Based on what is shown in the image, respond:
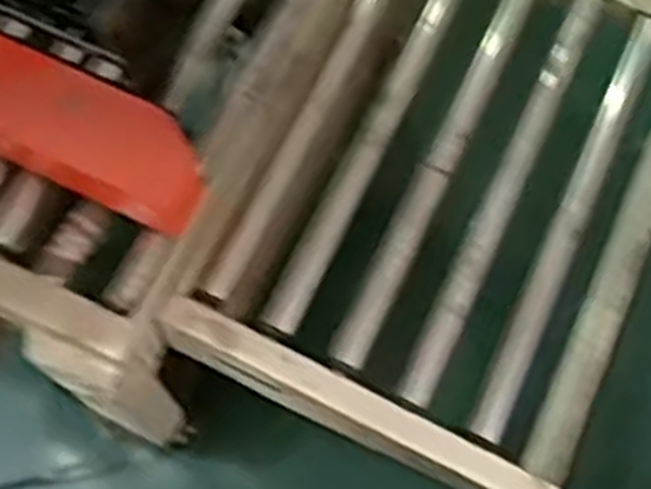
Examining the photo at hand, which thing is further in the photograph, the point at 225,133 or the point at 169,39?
the point at 169,39

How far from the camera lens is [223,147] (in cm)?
103.0

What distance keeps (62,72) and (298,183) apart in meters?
0.252

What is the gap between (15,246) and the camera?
102.2 centimetres

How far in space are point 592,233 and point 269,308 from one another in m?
0.337

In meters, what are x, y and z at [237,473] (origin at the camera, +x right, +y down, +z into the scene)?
(-0.121, 0.317, 1.447)

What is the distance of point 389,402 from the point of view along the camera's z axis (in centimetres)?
97.2

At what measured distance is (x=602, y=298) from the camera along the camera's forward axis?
1.030 metres

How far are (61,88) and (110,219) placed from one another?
138 mm

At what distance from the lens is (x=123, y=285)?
100.9 cm

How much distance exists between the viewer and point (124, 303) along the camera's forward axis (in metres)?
1.006

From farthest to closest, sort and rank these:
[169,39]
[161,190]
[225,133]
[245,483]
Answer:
[245,483] > [169,39] > [225,133] > [161,190]

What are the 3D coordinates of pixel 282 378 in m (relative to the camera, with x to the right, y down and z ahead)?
(-0.040, 0.126, 0.984)

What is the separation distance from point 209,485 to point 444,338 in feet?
1.924

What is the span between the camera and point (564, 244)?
3.406 feet

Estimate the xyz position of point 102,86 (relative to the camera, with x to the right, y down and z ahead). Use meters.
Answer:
(-0.207, -0.147, 0.958)

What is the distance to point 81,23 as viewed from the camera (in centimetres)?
111.2

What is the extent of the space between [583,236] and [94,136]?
0.488m

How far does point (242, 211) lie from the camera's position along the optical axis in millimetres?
1010

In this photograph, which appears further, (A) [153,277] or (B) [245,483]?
(B) [245,483]

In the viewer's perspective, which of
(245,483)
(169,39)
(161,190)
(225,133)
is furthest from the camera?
(245,483)

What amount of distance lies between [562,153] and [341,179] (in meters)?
0.273

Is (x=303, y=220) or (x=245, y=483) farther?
(x=245, y=483)
